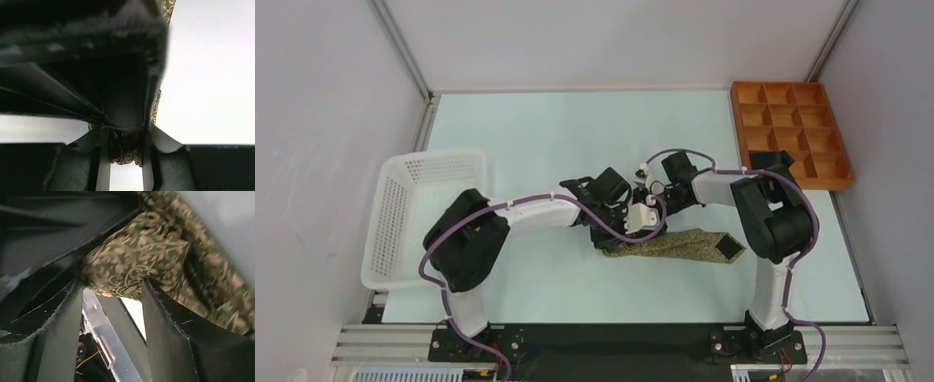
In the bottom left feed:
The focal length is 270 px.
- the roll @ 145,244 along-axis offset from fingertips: 0.7cm
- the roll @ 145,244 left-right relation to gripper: Right
